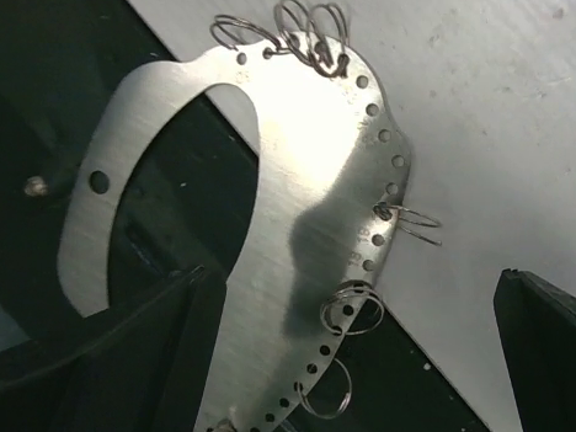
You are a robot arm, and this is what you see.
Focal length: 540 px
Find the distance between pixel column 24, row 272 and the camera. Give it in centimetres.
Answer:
About 24.1 cm from the camera.
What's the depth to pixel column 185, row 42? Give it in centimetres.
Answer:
The depth is 19.7 cm.
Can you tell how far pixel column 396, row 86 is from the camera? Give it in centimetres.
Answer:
Approximately 17.6 cm.
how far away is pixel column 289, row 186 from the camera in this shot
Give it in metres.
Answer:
About 0.196 m from the camera.
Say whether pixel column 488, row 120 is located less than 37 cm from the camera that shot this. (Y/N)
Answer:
Y
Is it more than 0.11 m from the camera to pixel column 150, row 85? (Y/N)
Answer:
Y
